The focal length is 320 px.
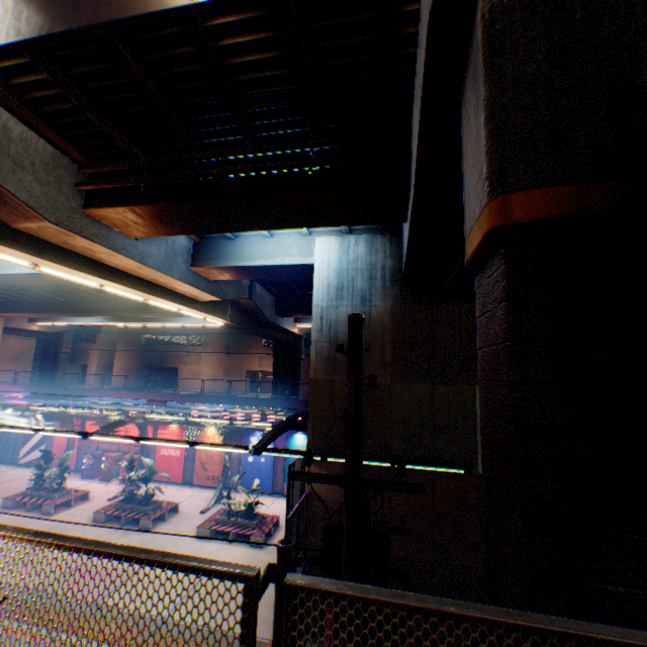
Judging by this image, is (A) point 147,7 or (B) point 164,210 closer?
(A) point 147,7

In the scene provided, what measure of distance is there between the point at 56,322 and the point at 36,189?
37566 millimetres

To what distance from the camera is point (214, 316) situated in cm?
1977

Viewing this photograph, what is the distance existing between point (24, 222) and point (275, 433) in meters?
10.5

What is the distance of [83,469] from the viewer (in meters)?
26.7

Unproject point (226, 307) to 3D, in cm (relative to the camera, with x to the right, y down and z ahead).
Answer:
(-632, -103, 2119)

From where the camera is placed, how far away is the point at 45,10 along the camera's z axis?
6230mm

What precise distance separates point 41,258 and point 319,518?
1281 cm

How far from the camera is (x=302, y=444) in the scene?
24.4 meters

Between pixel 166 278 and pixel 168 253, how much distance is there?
44.2 inches

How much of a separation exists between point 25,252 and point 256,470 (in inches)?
810

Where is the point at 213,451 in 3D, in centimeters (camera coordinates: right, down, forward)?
(-870, 1014, 2566)

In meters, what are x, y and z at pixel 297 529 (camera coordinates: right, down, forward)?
(-0.87, 6.92, 10.88)

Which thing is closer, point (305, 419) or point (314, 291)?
point (314, 291)

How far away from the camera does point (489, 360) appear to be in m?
3.72

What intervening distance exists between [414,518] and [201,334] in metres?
45.4

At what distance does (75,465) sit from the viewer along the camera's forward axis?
2795cm

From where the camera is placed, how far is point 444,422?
11.8m

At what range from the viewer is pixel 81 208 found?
31.7 feet

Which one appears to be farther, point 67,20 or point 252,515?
point 252,515

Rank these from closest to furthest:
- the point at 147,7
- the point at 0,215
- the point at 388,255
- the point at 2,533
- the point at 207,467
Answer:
the point at 2,533 < the point at 147,7 < the point at 0,215 < the point at 388,255 < the point at 207,467

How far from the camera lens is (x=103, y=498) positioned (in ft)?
74.2

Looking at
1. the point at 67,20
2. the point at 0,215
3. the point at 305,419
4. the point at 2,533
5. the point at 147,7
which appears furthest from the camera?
the point at 305,419
